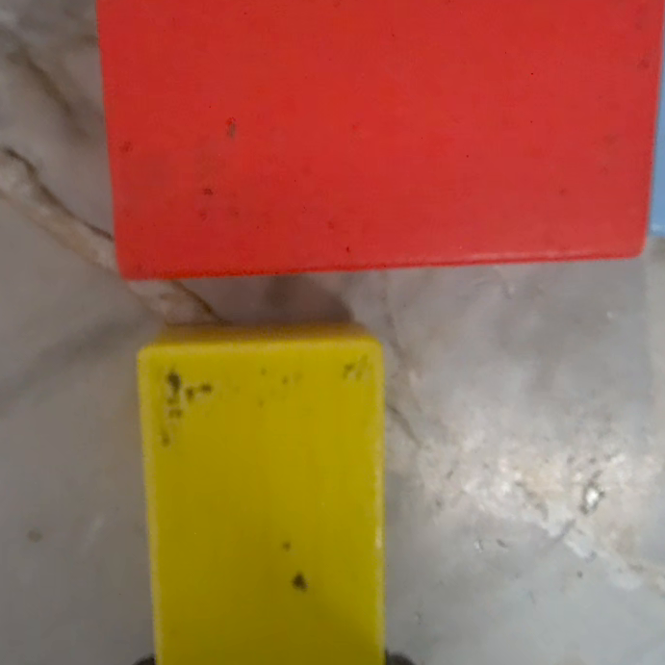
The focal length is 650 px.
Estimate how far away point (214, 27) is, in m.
0.066
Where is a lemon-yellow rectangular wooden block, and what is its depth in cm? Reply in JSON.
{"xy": [258, 405], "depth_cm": 7.4}
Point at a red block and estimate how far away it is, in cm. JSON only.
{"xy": [347, 120], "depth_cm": 6.9}
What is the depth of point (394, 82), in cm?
6.8
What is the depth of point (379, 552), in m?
0.078
